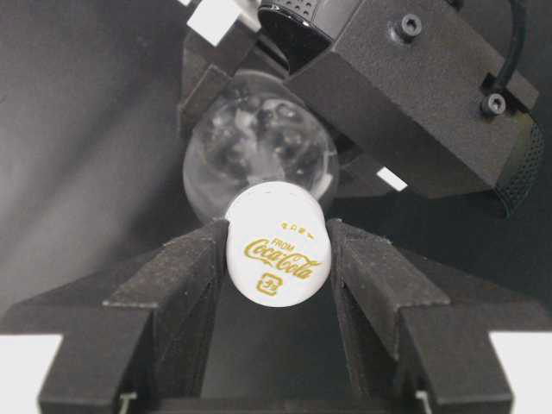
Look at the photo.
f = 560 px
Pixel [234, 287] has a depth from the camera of 0.370 m.
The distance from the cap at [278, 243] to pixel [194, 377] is 0.041 m.
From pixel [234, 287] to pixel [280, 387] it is 0.088 m.
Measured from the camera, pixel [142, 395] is 0.088 m away.
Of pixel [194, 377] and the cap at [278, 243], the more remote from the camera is the cap at [278, 243].
